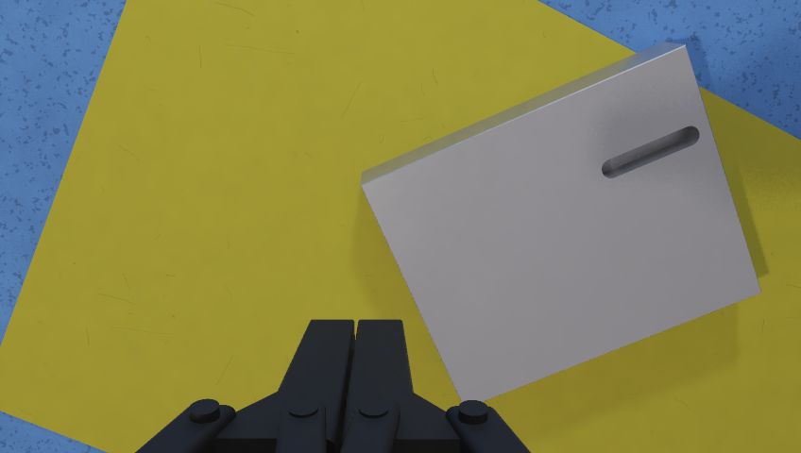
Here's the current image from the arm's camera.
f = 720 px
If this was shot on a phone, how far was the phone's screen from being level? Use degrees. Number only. 17
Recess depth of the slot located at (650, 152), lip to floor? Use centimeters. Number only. 1.3
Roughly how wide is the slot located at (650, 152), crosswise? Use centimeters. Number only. 1.0
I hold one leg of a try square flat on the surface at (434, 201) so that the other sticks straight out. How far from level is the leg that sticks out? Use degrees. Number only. 90
